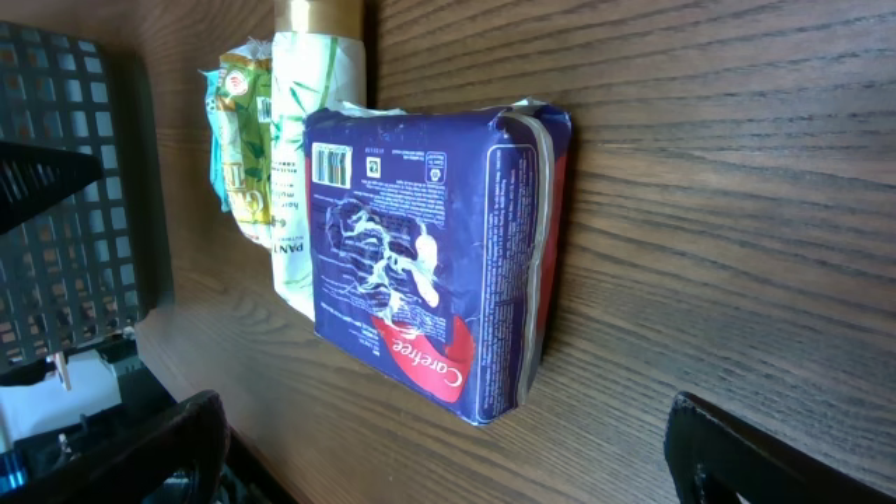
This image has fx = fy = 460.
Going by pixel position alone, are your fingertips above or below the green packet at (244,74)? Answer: Below.
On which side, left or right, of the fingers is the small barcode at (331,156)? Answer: left
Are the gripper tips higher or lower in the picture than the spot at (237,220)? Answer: Lower.
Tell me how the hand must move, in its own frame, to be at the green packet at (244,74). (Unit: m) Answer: left: 0.121; up: 0.054; forward: 0.216
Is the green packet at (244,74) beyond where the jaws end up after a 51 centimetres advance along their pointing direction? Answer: No.
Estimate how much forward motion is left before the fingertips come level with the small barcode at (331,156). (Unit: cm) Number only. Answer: 13.5
